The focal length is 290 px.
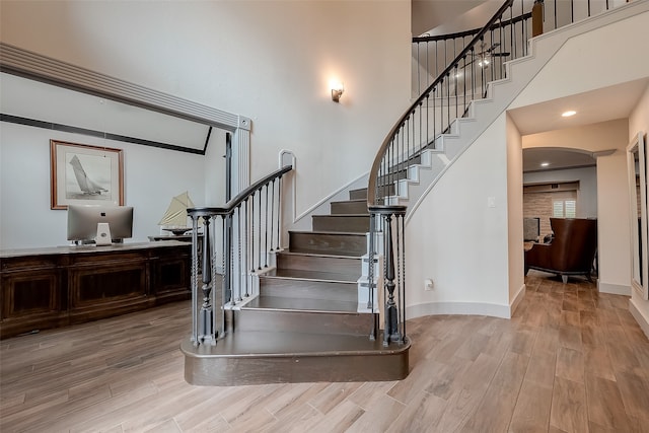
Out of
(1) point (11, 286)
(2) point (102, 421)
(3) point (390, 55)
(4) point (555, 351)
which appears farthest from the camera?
(3) point (390, 55)

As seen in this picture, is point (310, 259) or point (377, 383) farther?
point (310, 259)

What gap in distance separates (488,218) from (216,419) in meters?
3.04

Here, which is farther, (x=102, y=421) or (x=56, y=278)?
(x=56, y=278)

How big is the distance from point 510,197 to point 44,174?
669 centimetres

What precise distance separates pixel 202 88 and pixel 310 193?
161 centimetres

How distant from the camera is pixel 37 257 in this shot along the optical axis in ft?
9.25

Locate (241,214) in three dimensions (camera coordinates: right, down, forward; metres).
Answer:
(-0.85, -0.02, 2.93)

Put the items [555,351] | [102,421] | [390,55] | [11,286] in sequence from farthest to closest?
[390,55] > [11,286] > [555,351] > [102,421]

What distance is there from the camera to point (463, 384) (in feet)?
6.04

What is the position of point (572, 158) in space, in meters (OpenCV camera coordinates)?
(5.61, -1.31, 6.46)

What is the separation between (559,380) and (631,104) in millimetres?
2966

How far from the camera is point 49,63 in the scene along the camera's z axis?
6.48 feet

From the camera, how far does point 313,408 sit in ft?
5.39

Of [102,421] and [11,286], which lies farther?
[11,286]

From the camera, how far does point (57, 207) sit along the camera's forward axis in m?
4.62

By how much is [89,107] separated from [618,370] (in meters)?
7.18

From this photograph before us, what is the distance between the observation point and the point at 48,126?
14.9 feet

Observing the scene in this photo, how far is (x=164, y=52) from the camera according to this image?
8.16 feet

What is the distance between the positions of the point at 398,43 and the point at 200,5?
2.92 meters

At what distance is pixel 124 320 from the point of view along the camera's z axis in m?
3.11

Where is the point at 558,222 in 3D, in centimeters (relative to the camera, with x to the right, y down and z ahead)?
(393, 10, 480)

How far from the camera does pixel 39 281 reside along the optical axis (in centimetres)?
284
